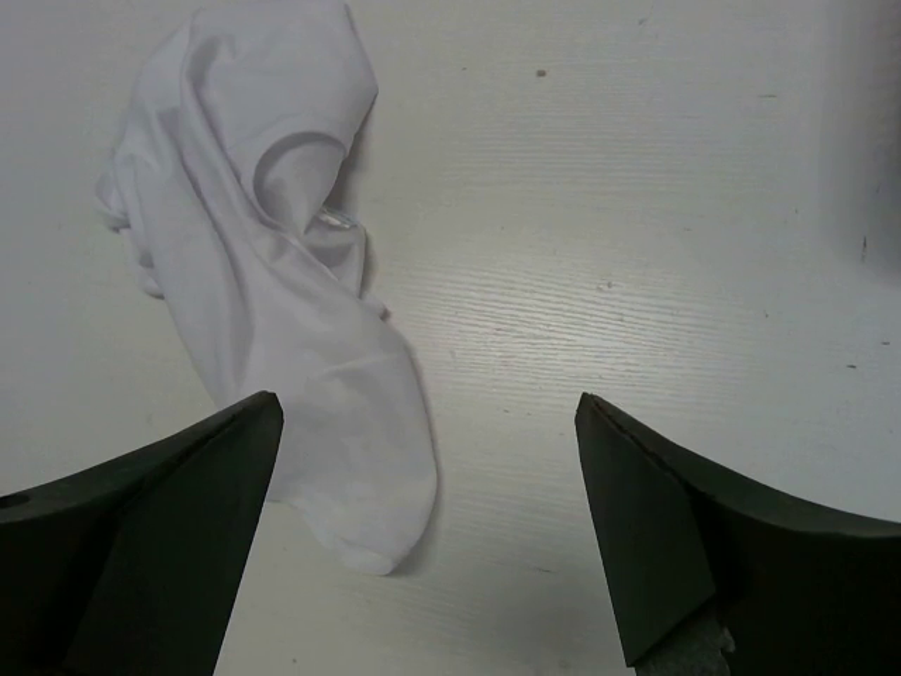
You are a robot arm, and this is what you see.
Tell me which way, left or right, the TCP should go for the cloth near (248,109).
1. right
2. left
Answer: 2.
The cloth near (248,109) — depth?
1. 52 cm
2. 74 cm
3. 37 cm
4. 106 cm
Answer: 3.
